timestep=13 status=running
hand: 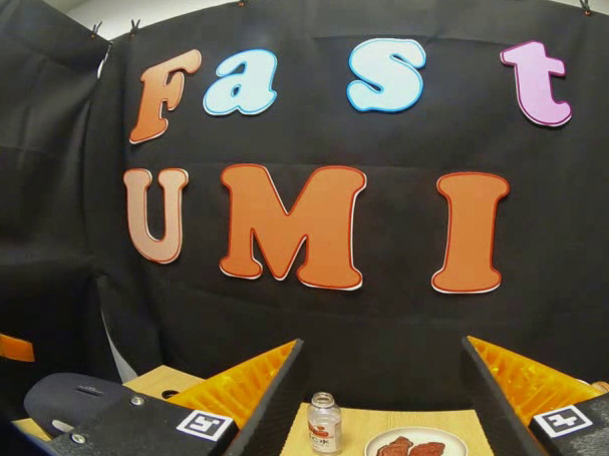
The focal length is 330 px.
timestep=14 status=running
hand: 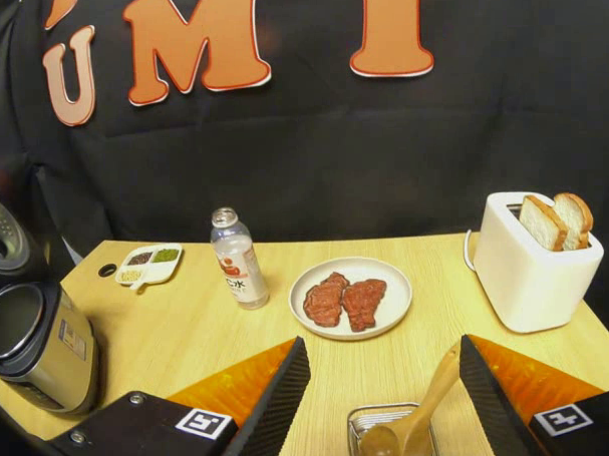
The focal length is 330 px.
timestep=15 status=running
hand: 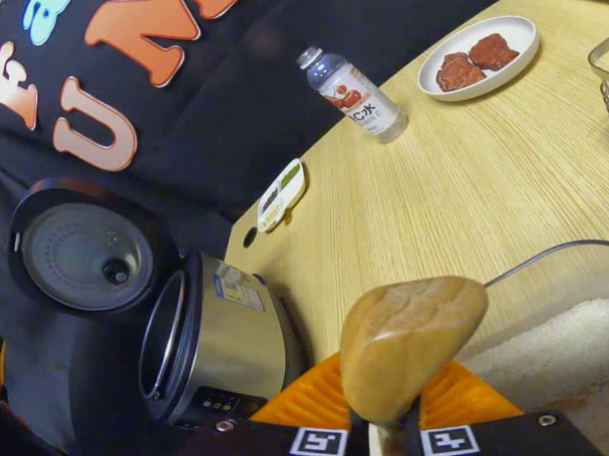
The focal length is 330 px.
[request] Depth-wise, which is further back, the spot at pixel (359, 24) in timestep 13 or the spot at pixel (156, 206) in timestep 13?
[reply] The spot at pixel (156, 206) in timestep 13.
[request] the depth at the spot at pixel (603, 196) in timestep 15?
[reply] About 15.9 cm.
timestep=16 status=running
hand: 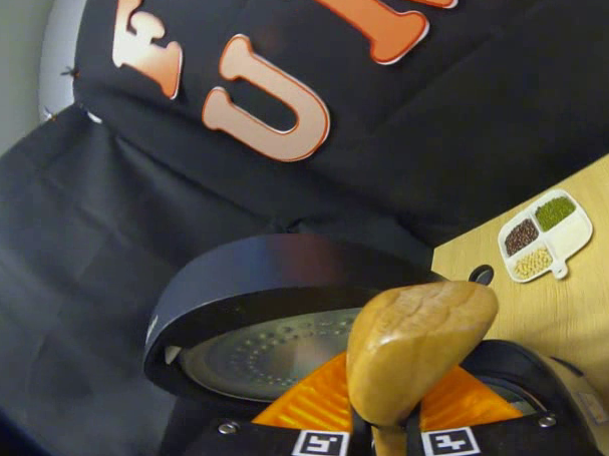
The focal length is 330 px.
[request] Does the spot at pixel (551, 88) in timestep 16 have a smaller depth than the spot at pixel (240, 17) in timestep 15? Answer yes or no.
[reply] Yes.
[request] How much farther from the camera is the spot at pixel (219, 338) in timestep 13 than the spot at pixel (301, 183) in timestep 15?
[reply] 24.2 cm.
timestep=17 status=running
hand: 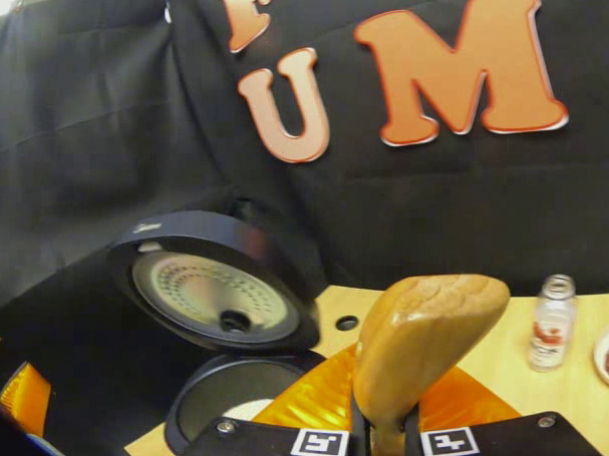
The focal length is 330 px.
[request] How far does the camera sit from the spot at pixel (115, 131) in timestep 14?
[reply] About 66.7 cm.
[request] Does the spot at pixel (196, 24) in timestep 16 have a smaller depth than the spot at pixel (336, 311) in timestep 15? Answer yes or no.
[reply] No.
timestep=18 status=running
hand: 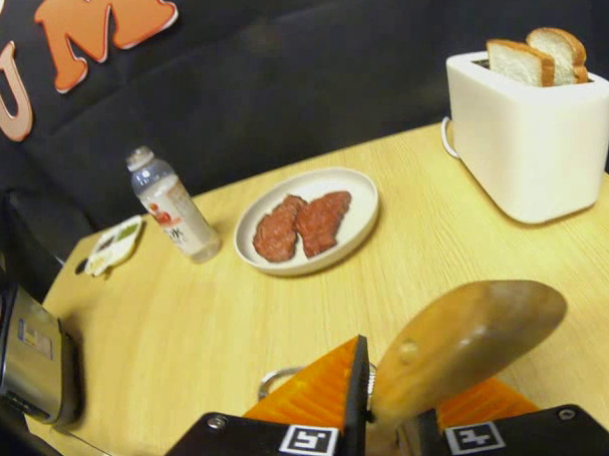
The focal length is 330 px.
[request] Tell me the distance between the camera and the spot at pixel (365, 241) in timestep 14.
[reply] About 68.6 cm.
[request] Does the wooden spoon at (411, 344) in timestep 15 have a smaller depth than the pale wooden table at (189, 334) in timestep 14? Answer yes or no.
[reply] Yes.
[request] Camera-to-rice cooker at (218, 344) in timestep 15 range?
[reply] About 26.6 cm.
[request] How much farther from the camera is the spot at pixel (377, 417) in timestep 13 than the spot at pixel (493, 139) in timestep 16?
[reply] 15.7 cm.
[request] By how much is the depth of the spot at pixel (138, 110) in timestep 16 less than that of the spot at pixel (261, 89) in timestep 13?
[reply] 15.1 cm.
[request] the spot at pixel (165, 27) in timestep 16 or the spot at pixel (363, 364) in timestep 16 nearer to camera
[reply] The spot at pixel (363, 364) in timestep 16.
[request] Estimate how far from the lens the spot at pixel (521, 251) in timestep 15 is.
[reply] About 20.6 cm.
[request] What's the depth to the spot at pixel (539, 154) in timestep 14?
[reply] About 54.4 cm.
